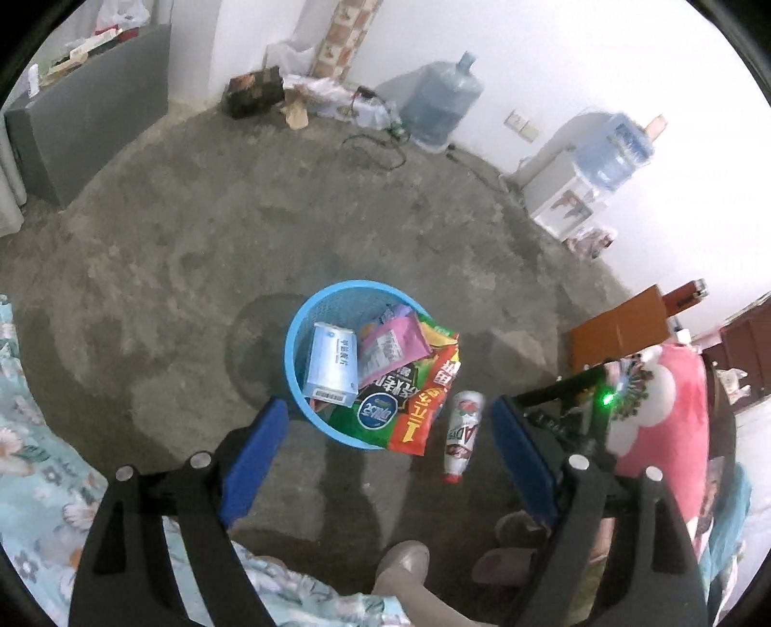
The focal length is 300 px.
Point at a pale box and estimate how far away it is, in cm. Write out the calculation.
Position in the image: (333, 366)
Edges: (307, 360), (358, 369)
Size in the image = √((358 − 307)² + (369 − 360)²) = 52 px
True size ≈ 7.5 cm
Distance = focal length × true size / size in the image = 300 × 7.5 / 52 = 43.3 cm
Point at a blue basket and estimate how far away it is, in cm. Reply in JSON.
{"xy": [308, 308], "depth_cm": 41.8}
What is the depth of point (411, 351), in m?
0.421
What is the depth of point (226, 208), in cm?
64.3
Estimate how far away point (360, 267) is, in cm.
73.5
